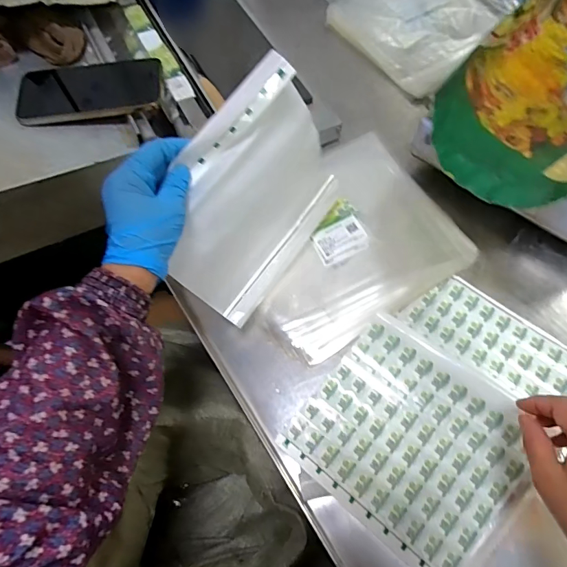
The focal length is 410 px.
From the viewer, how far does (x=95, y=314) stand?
315 millimetres

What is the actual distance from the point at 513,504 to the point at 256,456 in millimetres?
273

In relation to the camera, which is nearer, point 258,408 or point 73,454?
point 73,454

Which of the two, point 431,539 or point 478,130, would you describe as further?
point 478,130

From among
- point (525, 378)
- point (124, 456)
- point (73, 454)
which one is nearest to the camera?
point (73, 454)

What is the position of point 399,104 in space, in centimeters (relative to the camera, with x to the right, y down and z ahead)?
(17.6, -27.1, 63.0)

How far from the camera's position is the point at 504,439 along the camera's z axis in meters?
0.404

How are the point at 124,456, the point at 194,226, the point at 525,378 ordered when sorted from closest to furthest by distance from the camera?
the point at 124,456
the point at 194,226
the point at 525,378

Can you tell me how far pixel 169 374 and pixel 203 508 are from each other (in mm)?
225

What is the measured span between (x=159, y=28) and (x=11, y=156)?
0.275 m

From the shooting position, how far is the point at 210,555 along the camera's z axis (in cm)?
52.4

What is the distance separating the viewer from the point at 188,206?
39.1 cm

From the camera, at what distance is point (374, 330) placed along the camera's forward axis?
0.452 m

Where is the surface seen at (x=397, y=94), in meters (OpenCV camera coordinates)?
(0.177, -0.291, 0.643)

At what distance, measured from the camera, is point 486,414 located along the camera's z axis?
0.412 metres

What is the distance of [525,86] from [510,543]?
1.598ft

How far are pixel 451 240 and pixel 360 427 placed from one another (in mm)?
259

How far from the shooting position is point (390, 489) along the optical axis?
0.399 m

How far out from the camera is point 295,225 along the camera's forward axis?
479 millimetres

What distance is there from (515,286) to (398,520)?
1.012 feet

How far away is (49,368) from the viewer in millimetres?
295

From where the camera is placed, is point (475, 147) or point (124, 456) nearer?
point (124, 456)

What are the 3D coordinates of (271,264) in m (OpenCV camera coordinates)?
(-0.014, -0.022, 0.476)
